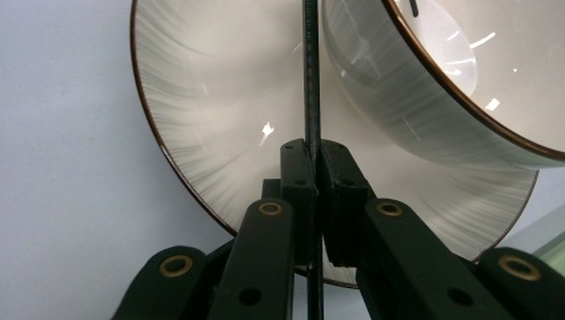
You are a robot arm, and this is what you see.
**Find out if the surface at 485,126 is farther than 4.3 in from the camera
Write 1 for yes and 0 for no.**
0

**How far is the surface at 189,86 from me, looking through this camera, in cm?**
11.2 cm.

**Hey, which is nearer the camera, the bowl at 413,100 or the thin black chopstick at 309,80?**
The bowl.

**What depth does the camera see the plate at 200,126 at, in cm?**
10.8 cm.

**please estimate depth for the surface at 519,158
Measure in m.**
0.074 m.

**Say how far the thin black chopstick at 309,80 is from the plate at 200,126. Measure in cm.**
4.4 cm.

